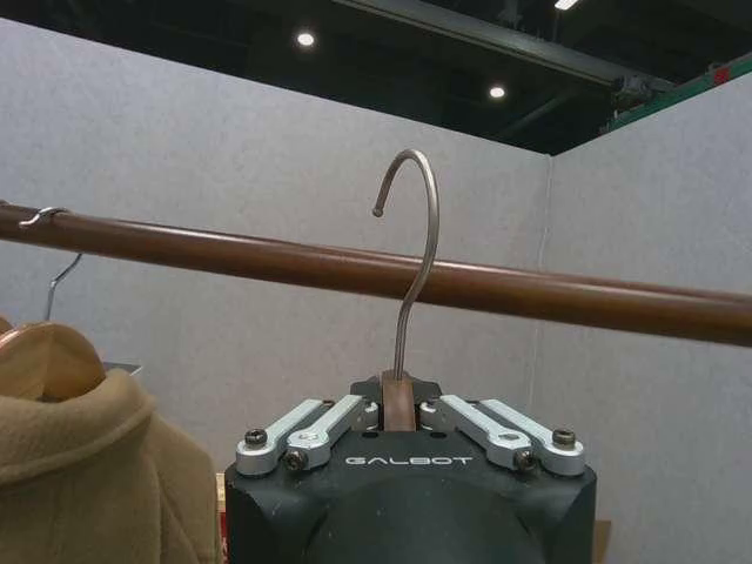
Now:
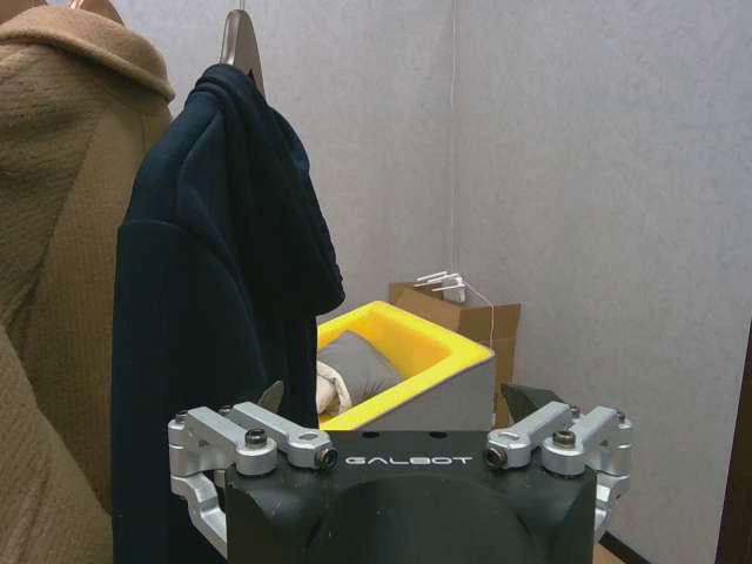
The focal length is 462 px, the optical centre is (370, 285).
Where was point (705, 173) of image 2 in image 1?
out of view
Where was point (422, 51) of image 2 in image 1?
[511, 211]
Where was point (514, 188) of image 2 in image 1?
[608, 375]
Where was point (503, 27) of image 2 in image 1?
[602, 199]
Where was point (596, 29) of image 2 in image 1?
[716, 221]
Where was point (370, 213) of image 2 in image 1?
[439, 373]
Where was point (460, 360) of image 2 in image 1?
out of view
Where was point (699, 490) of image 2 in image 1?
out of view
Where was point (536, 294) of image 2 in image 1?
[634, 515]
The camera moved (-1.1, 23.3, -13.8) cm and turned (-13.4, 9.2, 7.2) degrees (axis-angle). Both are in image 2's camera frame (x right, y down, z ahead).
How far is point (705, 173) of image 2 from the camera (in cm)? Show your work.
In image 1: out of view, so can't triangulate
Depth ≈ 122.8 cm
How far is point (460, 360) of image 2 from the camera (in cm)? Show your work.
In image 1: out of view, so can't triangulate
Depth ≈ 140.2 cm
